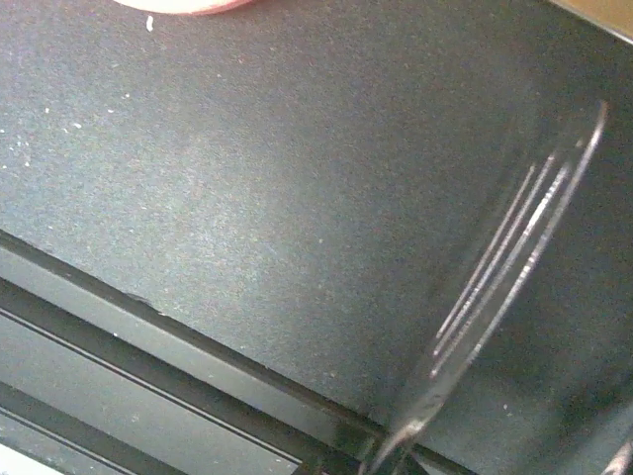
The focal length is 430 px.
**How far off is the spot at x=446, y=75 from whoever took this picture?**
3.6 in

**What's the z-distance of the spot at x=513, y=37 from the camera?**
3.4 in

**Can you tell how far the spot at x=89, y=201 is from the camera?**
4.3 in

